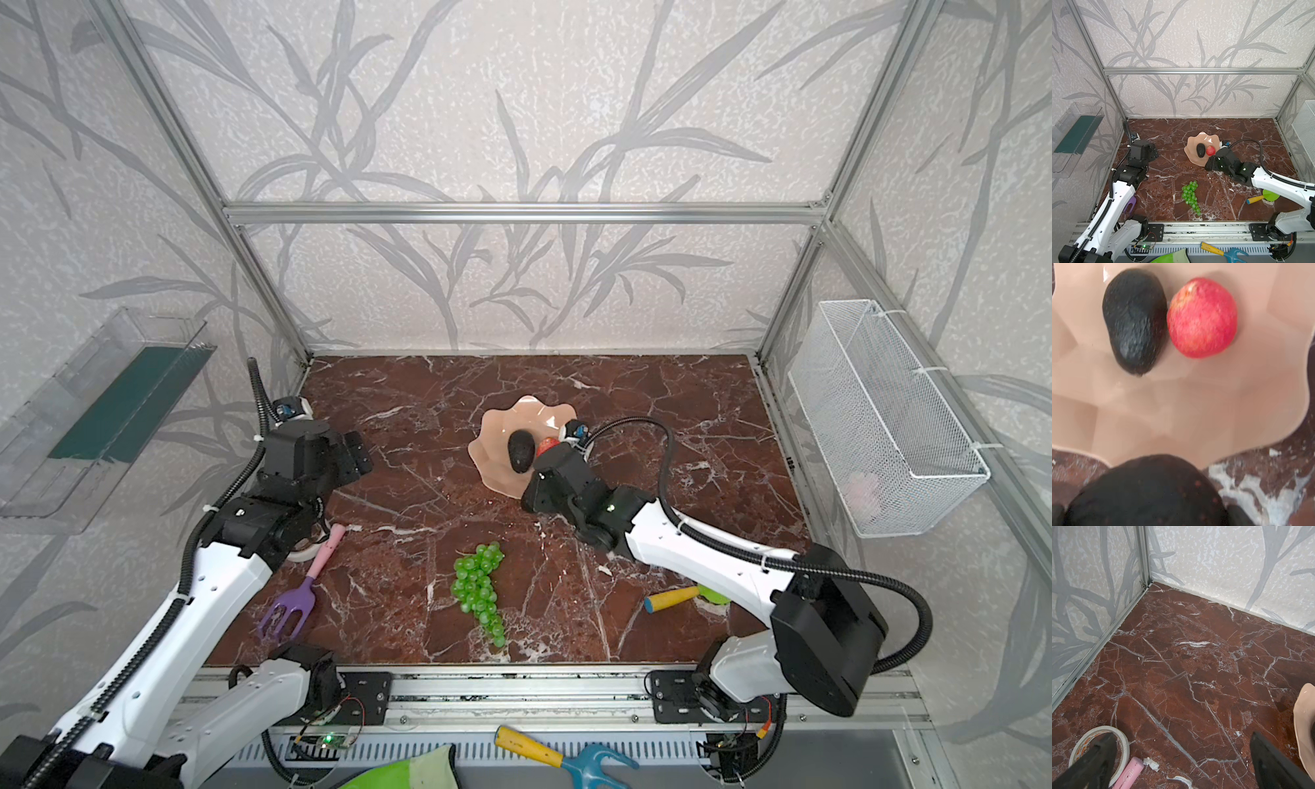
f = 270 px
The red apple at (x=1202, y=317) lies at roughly 8.1 in from the camera.
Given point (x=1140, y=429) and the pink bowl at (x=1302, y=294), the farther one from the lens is point (x=1140, y=429).
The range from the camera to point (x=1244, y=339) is 9.3 in.
